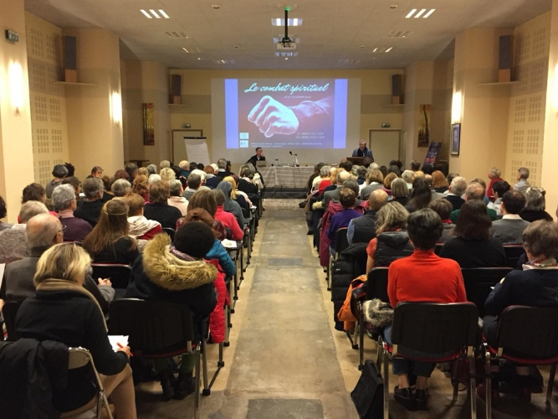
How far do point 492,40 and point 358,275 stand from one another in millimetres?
8018

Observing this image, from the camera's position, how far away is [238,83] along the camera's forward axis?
1507 centimetres

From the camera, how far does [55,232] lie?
2.53 metres

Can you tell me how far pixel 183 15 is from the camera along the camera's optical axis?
8517 millimetres

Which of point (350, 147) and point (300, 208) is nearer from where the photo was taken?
point (300, 208)

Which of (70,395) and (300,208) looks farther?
(300,208)

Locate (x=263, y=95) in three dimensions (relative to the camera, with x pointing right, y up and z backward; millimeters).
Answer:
(-508, 3652, -14954)

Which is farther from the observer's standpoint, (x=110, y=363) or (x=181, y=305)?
(x=181, y=305)

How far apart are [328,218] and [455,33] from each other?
699cm

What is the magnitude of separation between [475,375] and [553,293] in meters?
0.59

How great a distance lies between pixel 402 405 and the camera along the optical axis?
2.94 m

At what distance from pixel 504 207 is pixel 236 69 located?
12793 millimetres

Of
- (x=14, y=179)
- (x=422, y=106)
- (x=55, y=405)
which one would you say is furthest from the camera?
(x=422, y=106)

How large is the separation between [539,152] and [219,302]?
7610mm

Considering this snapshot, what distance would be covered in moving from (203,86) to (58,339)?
568 inches

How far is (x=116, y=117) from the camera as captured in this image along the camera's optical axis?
10589 mm

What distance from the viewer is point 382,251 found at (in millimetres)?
3202

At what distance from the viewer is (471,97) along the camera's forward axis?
386 inches

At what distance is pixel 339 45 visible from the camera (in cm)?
1132

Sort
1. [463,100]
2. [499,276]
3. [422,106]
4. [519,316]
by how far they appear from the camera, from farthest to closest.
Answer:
1. [422,106]
2. [463,100]
3. [499,276]
4. [519,316]

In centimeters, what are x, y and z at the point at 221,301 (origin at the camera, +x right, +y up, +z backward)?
(-41, -65, -332)

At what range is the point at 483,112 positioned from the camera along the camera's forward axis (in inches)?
389

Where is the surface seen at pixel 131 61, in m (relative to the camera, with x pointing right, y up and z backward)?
(-4.32, 4.33, -13.72)
